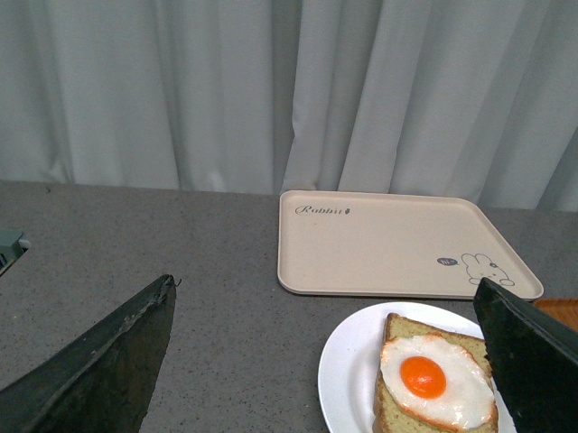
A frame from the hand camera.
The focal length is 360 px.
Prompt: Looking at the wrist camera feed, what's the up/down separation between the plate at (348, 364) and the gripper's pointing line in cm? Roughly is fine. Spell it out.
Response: Twenty-five centimetres down.

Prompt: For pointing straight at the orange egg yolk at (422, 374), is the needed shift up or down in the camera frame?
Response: Down.

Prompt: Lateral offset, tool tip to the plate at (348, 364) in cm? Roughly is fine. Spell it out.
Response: Five centimetres right.

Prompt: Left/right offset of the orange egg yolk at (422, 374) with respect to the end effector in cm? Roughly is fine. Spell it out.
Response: Twelve centimetres right.

